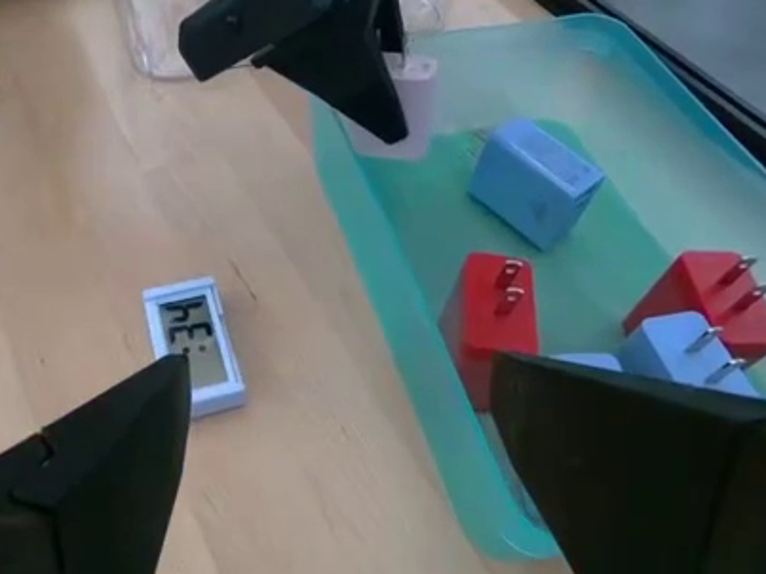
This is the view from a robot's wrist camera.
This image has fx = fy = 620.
From the gripper's fingertips, which is farther away: the green tray at (565, 71) or the red pronged block at (708, 286)? Answer in JSON.
Answer:
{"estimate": "green tray"}
Determine if the green tray at (565, 71) sits right or left of the small white timer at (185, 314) in the picture. Answer in JSON.
Answer:
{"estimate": "right"}
Given the blue block at (535, 181), is the small white timer left or right of it in the image? Answer in JSON.
Answer:
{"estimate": "left"}
Considering only the image's vertical axis, to reach the small white timer, which way does the blue block at (535, 181) need to move? Answer in JSON.
Answer:
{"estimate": "down"}
